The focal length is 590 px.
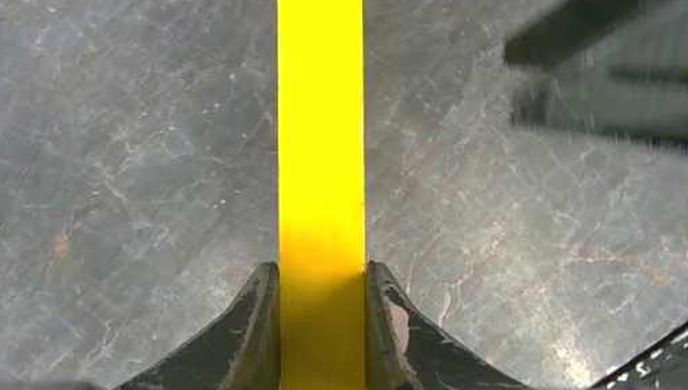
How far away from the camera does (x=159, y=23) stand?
470 millimetres

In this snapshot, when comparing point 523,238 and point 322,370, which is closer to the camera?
point 322,370

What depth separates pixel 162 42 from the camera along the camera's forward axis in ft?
1.542

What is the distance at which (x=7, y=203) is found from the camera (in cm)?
46.2

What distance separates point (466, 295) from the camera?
1.564 ft

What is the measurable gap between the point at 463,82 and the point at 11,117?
14.39 inches

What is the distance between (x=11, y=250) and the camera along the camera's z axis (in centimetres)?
46.1

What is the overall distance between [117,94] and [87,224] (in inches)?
4.22

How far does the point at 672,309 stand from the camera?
484mm

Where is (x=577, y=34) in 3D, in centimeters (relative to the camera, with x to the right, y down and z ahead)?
(11.2, -7.7, 28.5)

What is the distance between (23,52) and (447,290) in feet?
1.284

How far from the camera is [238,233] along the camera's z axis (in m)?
0.470

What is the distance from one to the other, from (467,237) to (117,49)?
1.051ft

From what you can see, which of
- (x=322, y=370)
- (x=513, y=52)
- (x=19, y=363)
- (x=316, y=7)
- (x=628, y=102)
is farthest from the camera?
(x=19, y=363)

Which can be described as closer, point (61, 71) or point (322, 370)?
point (322, 370)

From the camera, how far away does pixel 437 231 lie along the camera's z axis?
1.565 ft

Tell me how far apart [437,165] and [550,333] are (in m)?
0.165

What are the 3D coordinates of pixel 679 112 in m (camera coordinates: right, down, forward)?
(0.114, -0.028, 0.202)

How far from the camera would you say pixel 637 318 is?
48.3cm

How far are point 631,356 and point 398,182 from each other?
0.239 metres

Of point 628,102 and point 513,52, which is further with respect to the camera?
point 513,52

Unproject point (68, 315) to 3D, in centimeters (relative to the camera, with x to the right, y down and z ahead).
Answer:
(-22.0, 9.7, 46.2)

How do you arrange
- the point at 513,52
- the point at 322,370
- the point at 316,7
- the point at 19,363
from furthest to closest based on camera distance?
the point at 19,363, the point at 513,52, the point at 316,7, the point at 322,370
